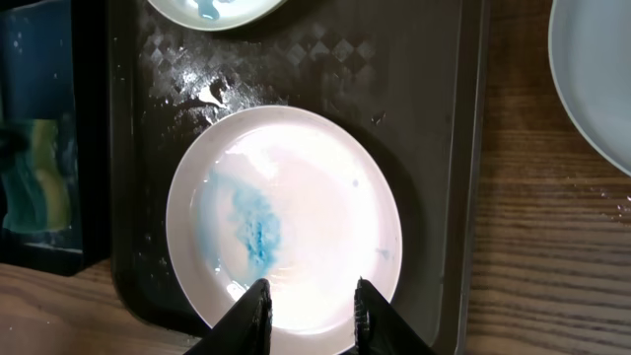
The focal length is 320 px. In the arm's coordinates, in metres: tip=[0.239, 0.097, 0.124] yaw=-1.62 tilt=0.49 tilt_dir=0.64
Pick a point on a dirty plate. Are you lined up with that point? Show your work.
Dirty plate: pixel (283, 216)
Going straight down, the gripper lands at: (374, 218)
Gap right in the picture ≈ -0.069 m
Gap up in the picture ≈ -0.003 m
Picture right, in the arm's axes = (cos(yaw), sin(yaw)) = (cos(-1.62), sin(-1.62)) = (-0.049, -0.999)
Picture up, in the arm's axes = (-sin(yaw), cos(yaw)) = (0.999, -0.049)
Move = gap right · picture right + gap up · picture up = -0.069 · (-0.049, -0.999) + (-0.003) · (0.999, -0.049) = (0.000, 0.069) m
Goal = tip + move = (0.239, 0.097) + (0.000, 0.069) = (0.239, 0.166) m
Length of the move = √(0.000² + 0.069²) = 0.069 m
Lined up (within 0.02 m)? 0.069 ≥ 0.02, so no
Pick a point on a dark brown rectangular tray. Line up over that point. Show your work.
Dark brown rectangular tray: pixel (373, 62)
Going straight down, the gripper lands at: (374, 218)
Gap right in the picture ≈ -0.003 m
Gap up in the picture ≈ 0.105 m
Picture right, in the arm's axes = (cos(yaw), sin(yaw)) = (cos(-1.62), sin(-1.62)) = (-0.049, -0.999)
Picture up, in the arm's axes = (-sin(yaw), cos(yaw)) = (0.999, -0.049)
Move = gap right · picture right + gap up · picture up = -0.003 · (-0.049, -0.999) + 0.105 · (0.999, -0.049) = (0.105, -0.002) m
Goal = tip + move = (0.239, 0.097) + (0.105, -0.002) = (0.344, 0.095) m
Length of the move = √(0.105² + (-0.002)²) = 0.105 m
Already lined up (within 0.02 m)? 0.105 ≥ 0.02, so no
